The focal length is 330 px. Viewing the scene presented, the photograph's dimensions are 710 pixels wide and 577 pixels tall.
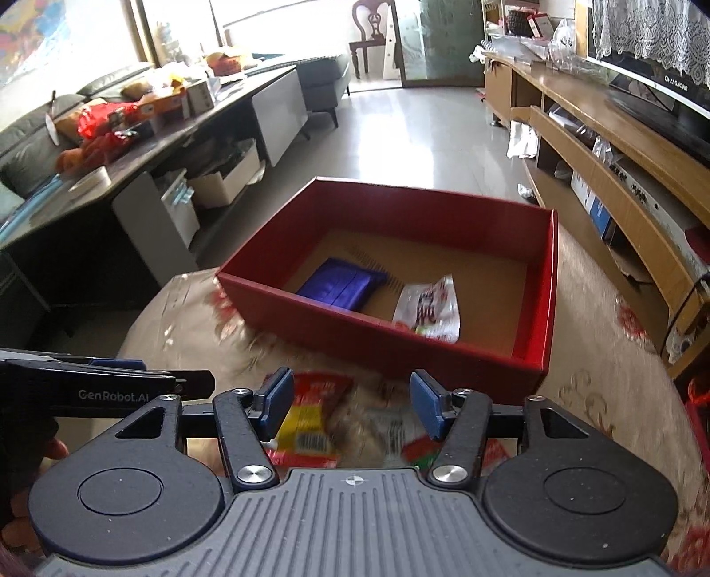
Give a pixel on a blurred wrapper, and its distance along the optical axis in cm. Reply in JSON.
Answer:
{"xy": [386, 430], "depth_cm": 21.3}

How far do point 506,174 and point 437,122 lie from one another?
2.150 ft

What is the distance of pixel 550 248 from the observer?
0.814ft

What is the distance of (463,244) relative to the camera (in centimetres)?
34.2

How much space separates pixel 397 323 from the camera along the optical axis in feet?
0.938

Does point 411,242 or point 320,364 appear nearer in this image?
point 320,364

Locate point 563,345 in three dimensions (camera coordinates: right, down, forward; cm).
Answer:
(18.4, 4.0, 24.9)

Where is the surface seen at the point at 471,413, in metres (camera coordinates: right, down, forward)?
(0.031, 0.030, 0.081)

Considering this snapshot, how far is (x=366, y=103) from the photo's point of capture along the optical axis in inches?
73.67

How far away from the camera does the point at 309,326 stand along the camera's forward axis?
26.2cm

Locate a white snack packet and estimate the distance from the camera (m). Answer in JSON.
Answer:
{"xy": [428, 308], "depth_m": 0.281}

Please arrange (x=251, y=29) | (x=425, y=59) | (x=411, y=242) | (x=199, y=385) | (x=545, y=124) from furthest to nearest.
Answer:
(x=251, y=29), (x=425, y=59), (x=545, y=124), (x=411, y=242), (x=199, y=385)

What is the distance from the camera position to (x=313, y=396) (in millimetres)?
237

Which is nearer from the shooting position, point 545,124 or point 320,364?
point 320,364

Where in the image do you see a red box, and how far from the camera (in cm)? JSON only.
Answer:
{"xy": [391, 341], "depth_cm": 22.1}

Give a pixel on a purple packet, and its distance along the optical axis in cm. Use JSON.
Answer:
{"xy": [342, 284], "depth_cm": 32.7}

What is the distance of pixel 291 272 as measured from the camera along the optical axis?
367 millimetres

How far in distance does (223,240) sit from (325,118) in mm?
1207

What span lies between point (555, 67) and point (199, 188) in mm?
1144

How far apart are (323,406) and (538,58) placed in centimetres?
119.3

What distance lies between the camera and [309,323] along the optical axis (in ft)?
0.847

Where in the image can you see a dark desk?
(133, 146)
